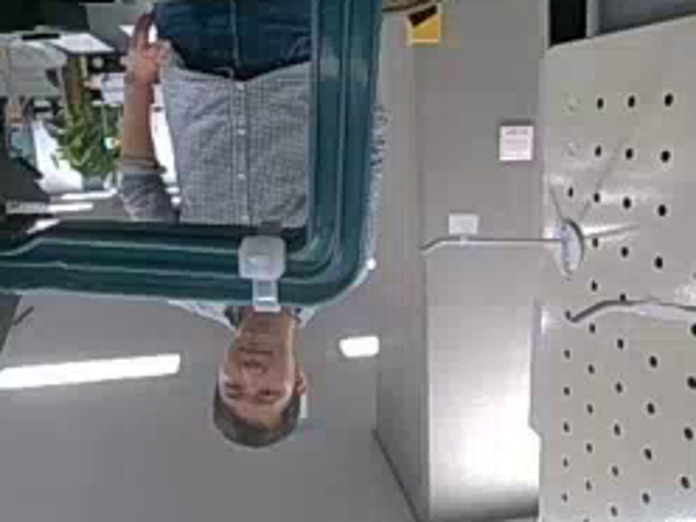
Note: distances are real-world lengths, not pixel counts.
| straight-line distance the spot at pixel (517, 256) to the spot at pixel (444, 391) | 58 cm |
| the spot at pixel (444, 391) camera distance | 238 cm |
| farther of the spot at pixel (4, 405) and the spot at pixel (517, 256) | the spot at pixel (4, 405) |
